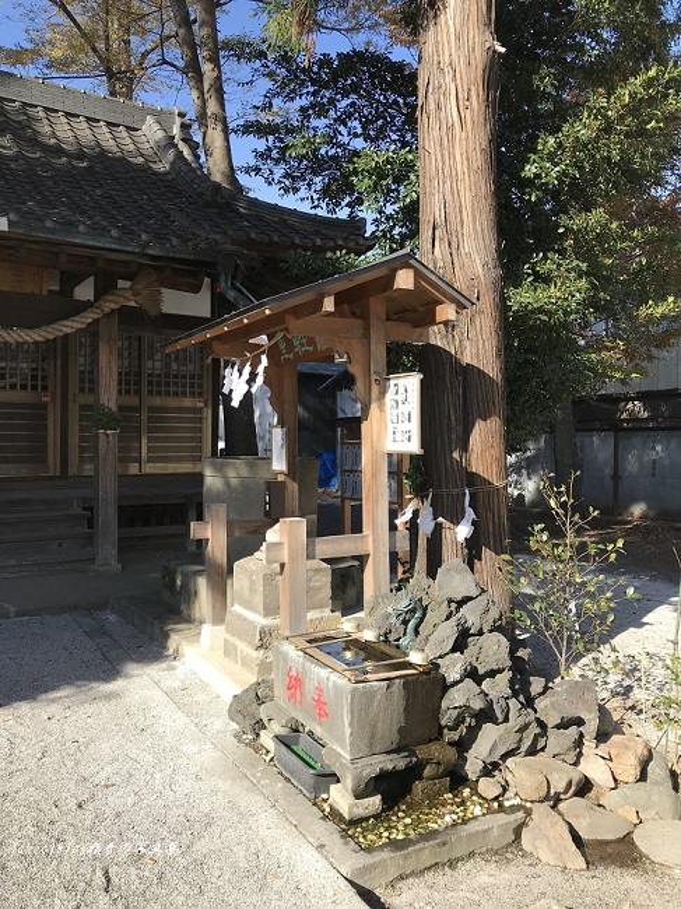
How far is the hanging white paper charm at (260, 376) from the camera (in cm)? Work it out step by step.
Opposite edges: (265, 353), (254, 394)
Physical size ≈ 32.0 cm
Size in pixels = √((265 - 254)² + (394 - 353)²) = 42 px
Focal length ≈ 700 px
Distance = focal length × physical size / size in pixels = 700 × 32.0 / 42 = 533.3 cm
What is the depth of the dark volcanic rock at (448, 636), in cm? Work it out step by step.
Opposite edges: (464, 615), (429, 659)
Physical size ≈ 30.9 cm
Size in pixels = √((464 - 429)² + (659 - 615)²) = 56 px
Distance = focal length × physical size / size in pixels = 700 × 30.9 / 56 = 386.2 cm
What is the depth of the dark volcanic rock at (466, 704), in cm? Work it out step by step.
Opposite edges: (439, 722), (482, 692)
Physical size ≈ 26.9 cm
Size in pixels = √((482 - 439)² + (722 - 692)²) = 52 px
Distance = focal length × physical size / size in pixels = 700 × 26.9 / 52 = 362.1 cm
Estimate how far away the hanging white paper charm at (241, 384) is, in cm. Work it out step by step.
Opposite edges: (244, 366), (238, 407)
Physical size ≈ 31.9 cm
Size in pixels = √((244 - 238)² + (407 - 366)²) = 41 px
Distance = focal length × physical size / size in pixels = 700 × 31.9 / 41 = 544.6 cm
